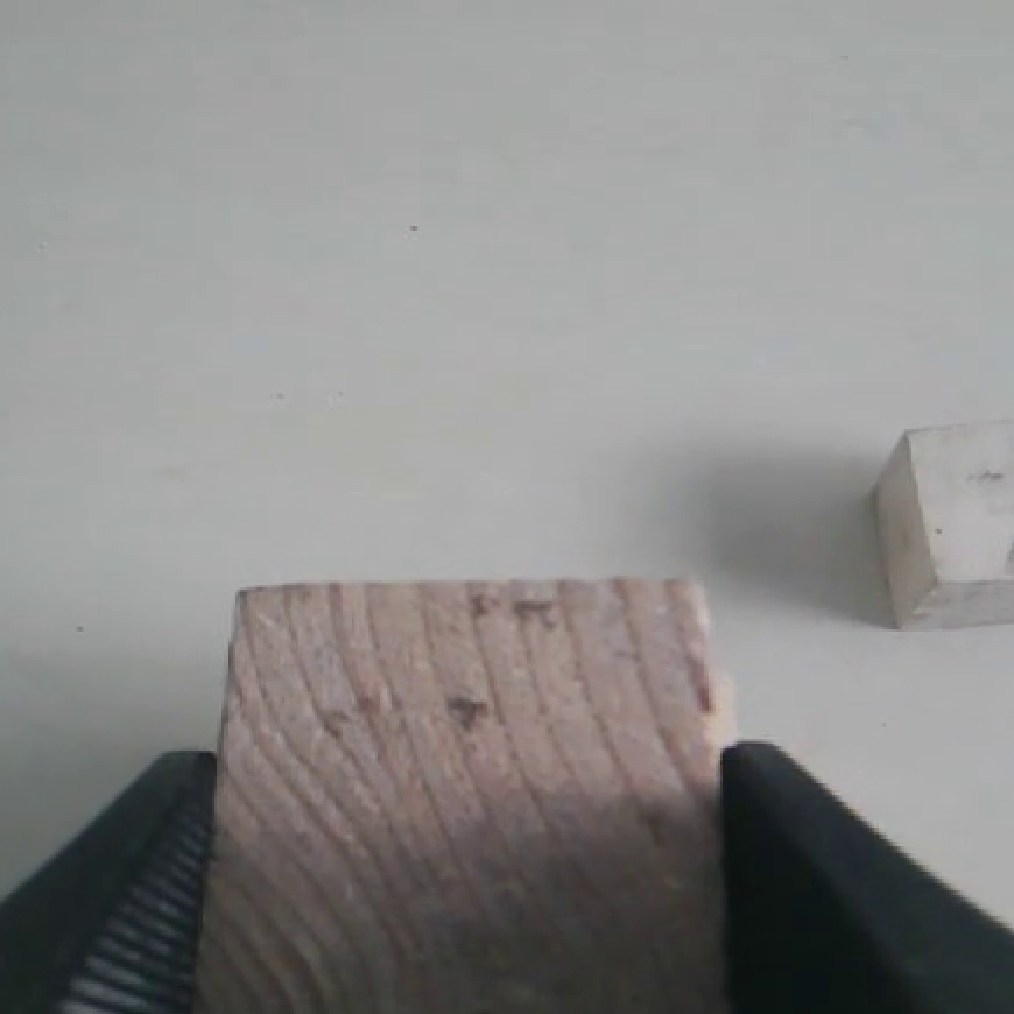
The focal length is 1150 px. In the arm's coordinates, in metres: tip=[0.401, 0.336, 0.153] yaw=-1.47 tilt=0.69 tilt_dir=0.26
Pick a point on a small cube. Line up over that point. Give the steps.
Small cube: pixel (987, 513)
Spot straight below the gripper: (535, 877)
Offset right in the picture: about 0.108 m
Offset up in the picture: about 0.082 m
Picture right, in the arm's axes = (cos(yaw), sin(yaw)) = (cos(-1.47), sin(-1.47)) = (0.101, -0.995)
Picture up, in the arm's axes = (-sin(yaw), cos(yaw)) = (0.995, 0.101)
Move = offset right * picture right + offset up * picture up = 0.108 * (0.101, -0.995) + 0.082 * (0.995, 0.101) = (0.092, -0.099) m
Target = tip + move = (0.401, 0.336) + (0.092, -0.099) = (0.493, 0.237) m
Distance to move = sqrt(0.092^2 + (-0.099)^2) = 0.135 m
Lined up before moving (within 0.02 m)? 0.135 >= 0.02, so no
